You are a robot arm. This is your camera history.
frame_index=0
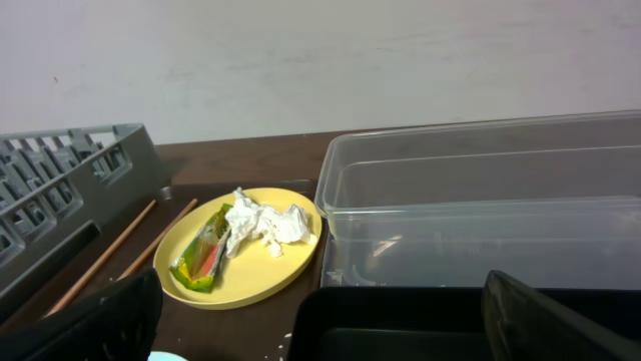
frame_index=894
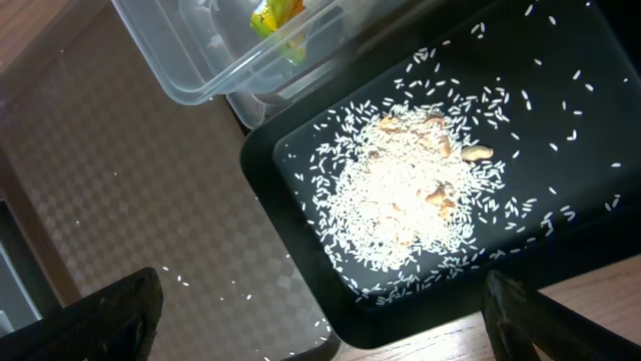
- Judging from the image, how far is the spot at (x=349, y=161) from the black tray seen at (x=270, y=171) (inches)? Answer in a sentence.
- The distance separating the spot at (x=349, y=161) and the black tray seen at (x=270, y=171) is roughly 2.6 inches.
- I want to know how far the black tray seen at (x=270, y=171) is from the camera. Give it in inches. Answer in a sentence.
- The range from the camera to the black tray seen at (x=270, y=171) is 10.9 inches.
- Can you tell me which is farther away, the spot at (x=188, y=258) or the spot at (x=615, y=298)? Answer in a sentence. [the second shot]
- Of the spot at (x=188, y=258) and the spot at (x=615, y=298), the one farther from the camera is the spot at (x=188, y=258).
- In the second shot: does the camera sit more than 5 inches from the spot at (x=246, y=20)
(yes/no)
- Yes
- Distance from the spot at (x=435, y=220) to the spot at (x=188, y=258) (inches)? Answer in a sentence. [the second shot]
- The 3D distance between the spot at (x=188, y=258) and the spot at (x=435, y=220) comes to 9.2 inches.
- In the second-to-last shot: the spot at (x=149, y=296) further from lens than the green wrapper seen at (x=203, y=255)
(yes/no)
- No
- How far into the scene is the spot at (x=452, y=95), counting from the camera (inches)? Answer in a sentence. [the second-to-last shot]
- The z-distance from the camera to the spot at (x=452, y=95) is 21.8 inches.
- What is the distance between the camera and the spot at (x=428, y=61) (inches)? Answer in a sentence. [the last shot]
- Judging by eye, the spot at (x=428, y=61) is 9.3 inches from the camera.
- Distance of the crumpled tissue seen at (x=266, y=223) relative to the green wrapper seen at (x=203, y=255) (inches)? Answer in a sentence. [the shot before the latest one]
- A straight line from the green wrapper seen at (x=203, y=255) to the crumpled tissue seen at (x=266, y=223) would be 2.9 inches long.
